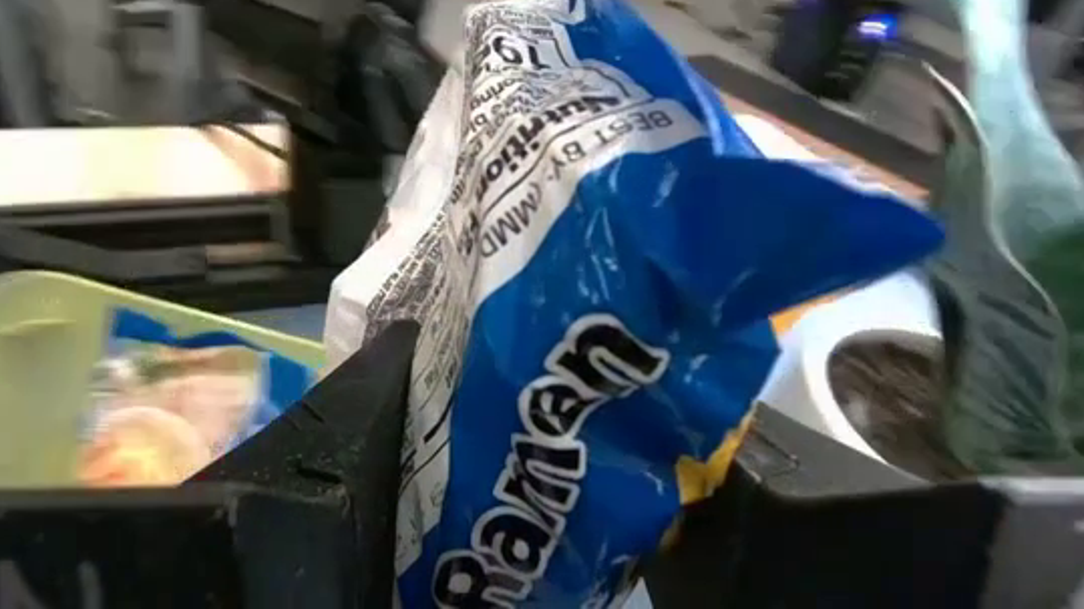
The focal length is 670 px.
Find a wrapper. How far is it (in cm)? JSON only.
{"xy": [483, 489], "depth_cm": 6.9}
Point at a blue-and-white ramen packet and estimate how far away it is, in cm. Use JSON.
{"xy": [624, 288], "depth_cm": 6.1}
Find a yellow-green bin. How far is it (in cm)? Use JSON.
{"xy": [1, 358], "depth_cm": 20.5}
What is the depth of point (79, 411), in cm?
19.9
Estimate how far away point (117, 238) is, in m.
0.293
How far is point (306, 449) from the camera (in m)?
0.066
